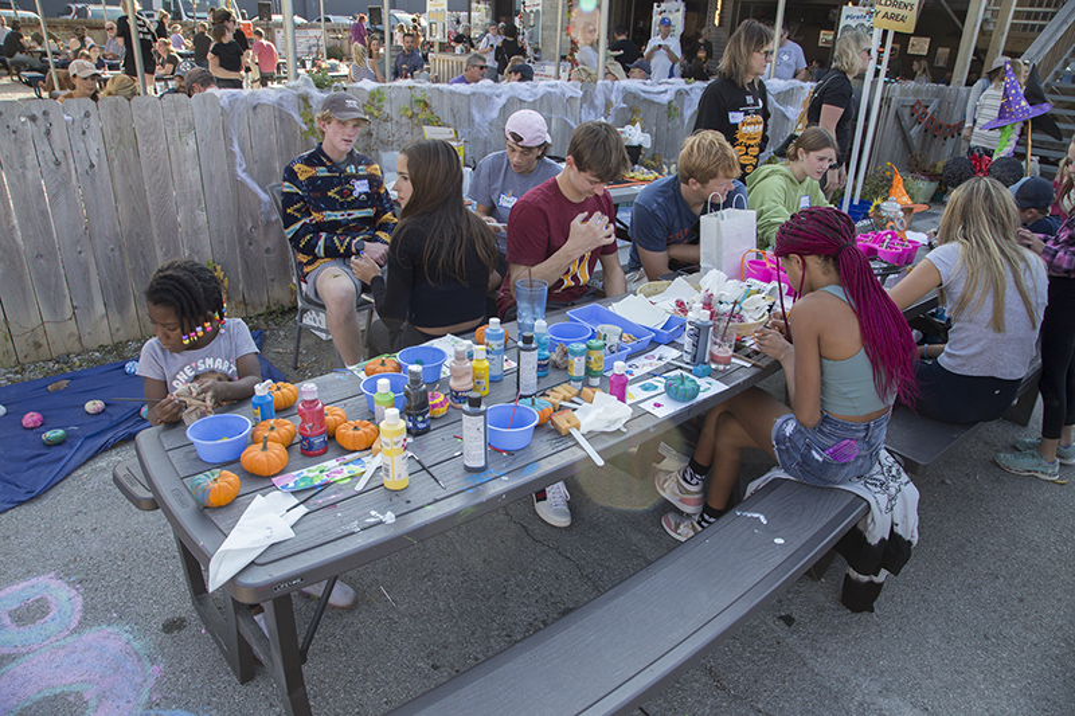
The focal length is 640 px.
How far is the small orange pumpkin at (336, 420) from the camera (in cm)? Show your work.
Edge pixels: (333, 405), (333, 436)
Physical size ≈ 9.7 cm
Size in pixels = 436 − 405 = 31 px
Depth = focal length × physical size ÷ size in pixels = 640 × 9.7 ÷ 31 = 200.3 cm
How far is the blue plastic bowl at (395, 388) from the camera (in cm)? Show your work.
Edge pixels: (359, 385), (405, 385)
Physical size ≈ 15.2 cm
Size in pixels = 405 − 359 = 46 px
Depth = focal length × physical size ÷ size in pixels = 640 × 15.2 ÷ 46 = 211.5 cm
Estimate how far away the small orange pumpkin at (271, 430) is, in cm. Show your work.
Edge pixels: (253, 430), (296, 434)
Physical size ≈ 13.2 cm
Size in pixels = √((296 − 253)² + (434 − 430)²) = 43 px
Depth = focal length × physical size ÷ size in pixels = 640 × 13.2 ÷ 43 = 196.5 cm
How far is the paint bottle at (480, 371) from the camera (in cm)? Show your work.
Edge pixels: (481, 345), (481, 396)
Physical size ≈ 17.3 cm
Size in pixels = 396 − 345 = 51 px
Depth = focal length × physical size ÷ size in pixels = 640 × 17.3 ÷ 51 = 217.1 cm
